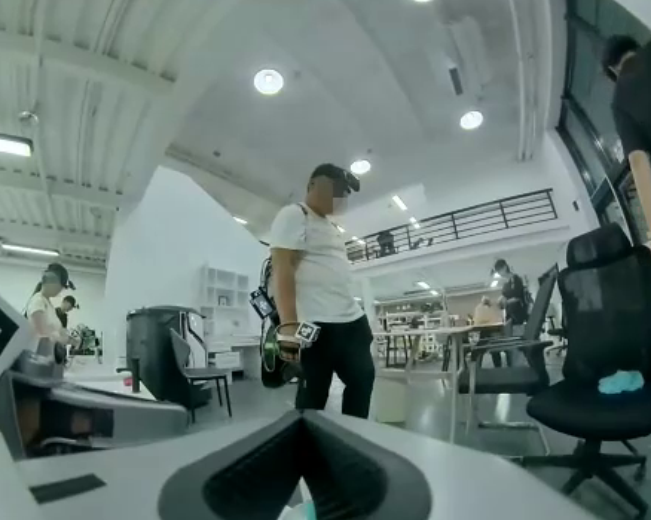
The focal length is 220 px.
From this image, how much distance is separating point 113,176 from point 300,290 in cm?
258.9

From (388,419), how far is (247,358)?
8.108 feet

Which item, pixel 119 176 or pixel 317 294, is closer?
pixel 317 294

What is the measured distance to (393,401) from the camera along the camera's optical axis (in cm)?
152.5

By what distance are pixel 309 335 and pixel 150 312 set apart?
1694 mm

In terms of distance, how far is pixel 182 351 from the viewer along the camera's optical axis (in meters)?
1.477

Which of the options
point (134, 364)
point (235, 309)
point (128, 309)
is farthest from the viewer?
point (235, 309)

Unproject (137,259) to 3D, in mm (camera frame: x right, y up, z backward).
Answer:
(-2067, 77, -2032)

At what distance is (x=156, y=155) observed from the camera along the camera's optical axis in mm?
1561

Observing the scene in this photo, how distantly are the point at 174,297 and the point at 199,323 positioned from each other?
67.3 centimetres

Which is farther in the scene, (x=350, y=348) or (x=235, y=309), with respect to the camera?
(x=235, y=309)

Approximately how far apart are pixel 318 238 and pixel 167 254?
2.407m

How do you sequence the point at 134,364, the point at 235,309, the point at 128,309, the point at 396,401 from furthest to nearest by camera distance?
the point at 235,309, the point at 128,309, the point at 396,401, the point at 134,364

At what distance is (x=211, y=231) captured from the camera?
11.285 feet

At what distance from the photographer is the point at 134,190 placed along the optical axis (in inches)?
73.99

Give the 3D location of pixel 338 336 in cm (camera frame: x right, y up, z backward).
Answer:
(6.0, -34.2, -96.9)

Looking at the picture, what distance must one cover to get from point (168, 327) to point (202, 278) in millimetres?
1449

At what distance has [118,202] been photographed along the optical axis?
2.091m

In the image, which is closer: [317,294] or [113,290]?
[317,294]

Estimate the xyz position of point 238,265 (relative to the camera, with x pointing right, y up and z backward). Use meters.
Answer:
(-1.535, -0.068, -3.814)

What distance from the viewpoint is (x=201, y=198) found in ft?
11.112

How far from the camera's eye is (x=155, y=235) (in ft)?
7.669

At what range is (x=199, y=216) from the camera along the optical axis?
3258 mm
